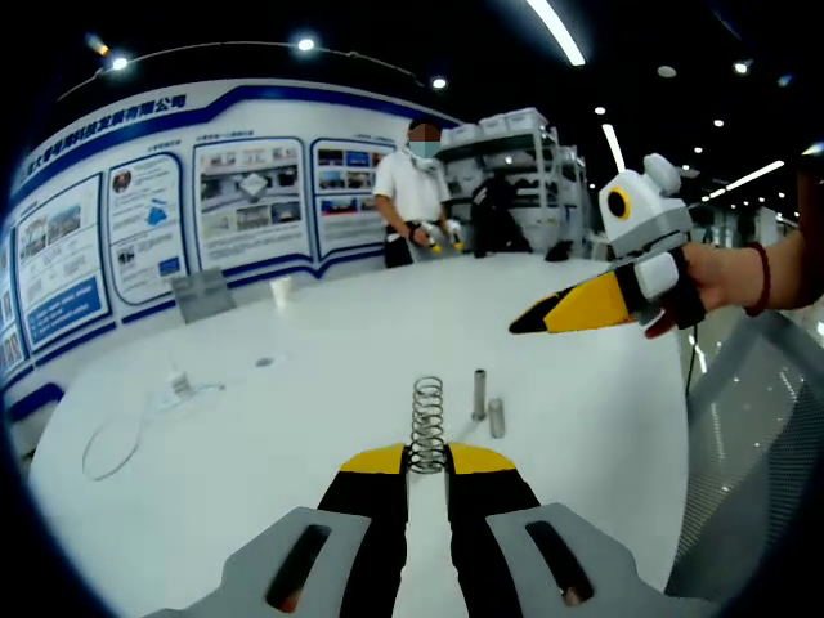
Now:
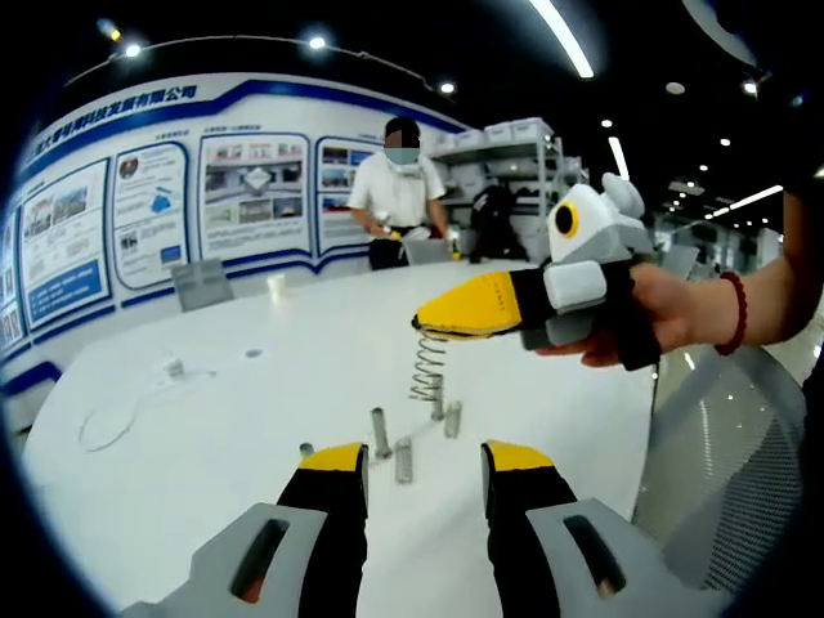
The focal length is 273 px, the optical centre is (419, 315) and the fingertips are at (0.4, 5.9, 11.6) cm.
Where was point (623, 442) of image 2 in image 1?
[666, 424]
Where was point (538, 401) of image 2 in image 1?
[579, 390]
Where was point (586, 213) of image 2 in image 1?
[635, 196]
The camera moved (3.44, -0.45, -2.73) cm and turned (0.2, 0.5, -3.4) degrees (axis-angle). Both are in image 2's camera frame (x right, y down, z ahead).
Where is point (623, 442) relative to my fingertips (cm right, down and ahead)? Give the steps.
Same point in image 1: (666, 424)
Lens distortion: too large to triangulate
Estimated depth: about 22.0 cm
Right of the camera: about 23.3 cm
Down from the camera: about 14.4 cm
Offset = (right, down, depth) - fingertips = (23.3, 14.4, 22.0) - (0.4, 5.9, 11.6) = (22.9, 8.5, 10.4) cm
Would closing now pinch that exact spot? no
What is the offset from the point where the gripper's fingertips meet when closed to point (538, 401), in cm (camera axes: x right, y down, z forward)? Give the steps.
Same point in image 1: (579, 390)
Lens distortion: too large to triangulate
Estimated depth: about 32.2 cm
Right of the camera: about 15.7 cm
Down from the camera: about 11.3 cm
Offset = (right, down, depth) - fingertips = (15.7, 11.3, 32.2) - (0.4, 5.9, 11.6) = (15.3, 5.4, 20.6) cm
Would closing now pinch that exact spot? no
